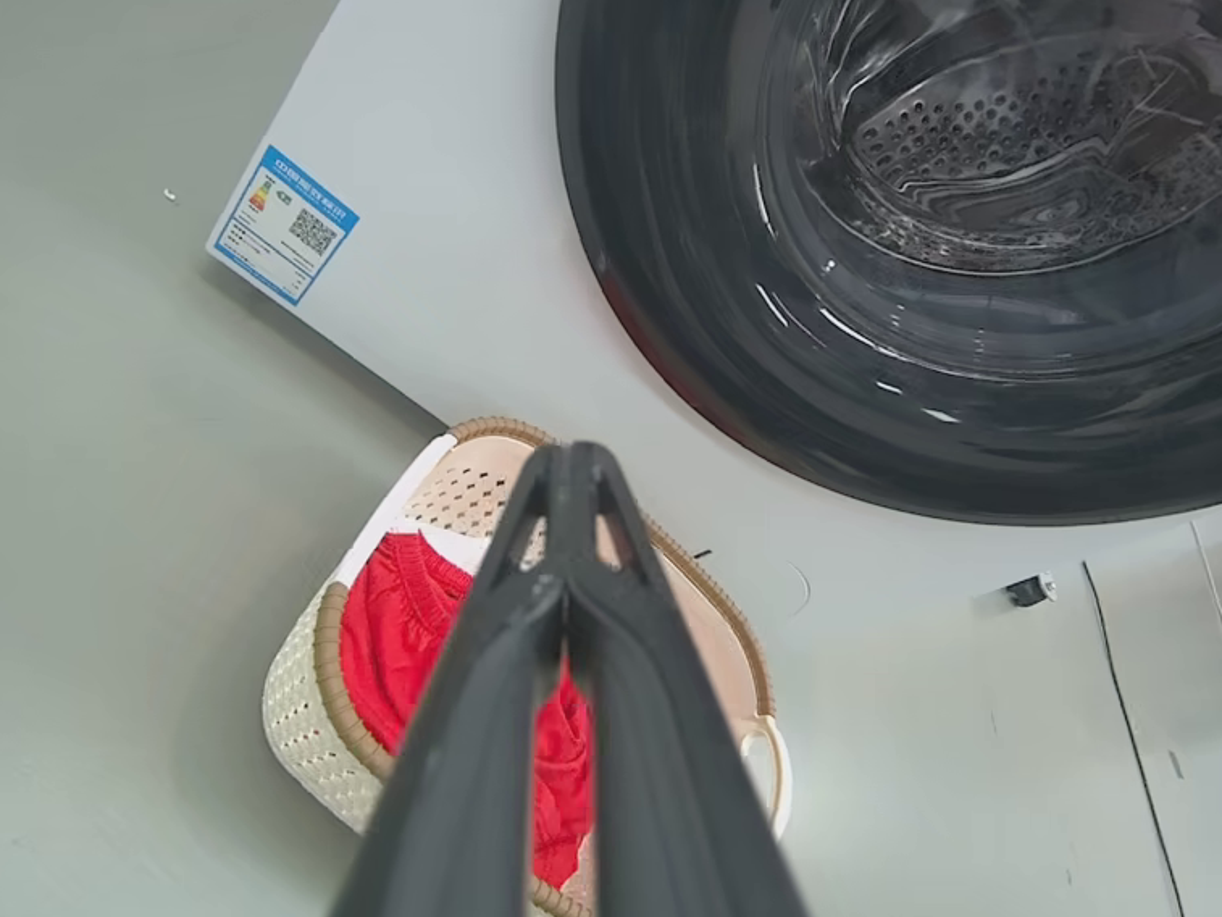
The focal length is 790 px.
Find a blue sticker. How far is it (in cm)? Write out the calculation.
Position in the image: (291, 223)
Edges: (240, 196), (328, 261)
Span in the image = √((328 − 240)² + (261 − 196)²) = 109 px
Physical span ≈ 7.0 cm
Distance from the camera = focal length × physical span / span in the image = 790 × 7.0 / 109 = 50.7 cm
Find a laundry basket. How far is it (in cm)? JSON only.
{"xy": [326, 735], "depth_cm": 36.4}
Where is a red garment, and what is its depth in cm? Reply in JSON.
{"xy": [405, 598], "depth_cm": 48.4}
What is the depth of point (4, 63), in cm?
54.3
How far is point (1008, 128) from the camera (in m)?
0.410
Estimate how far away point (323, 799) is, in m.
0.444
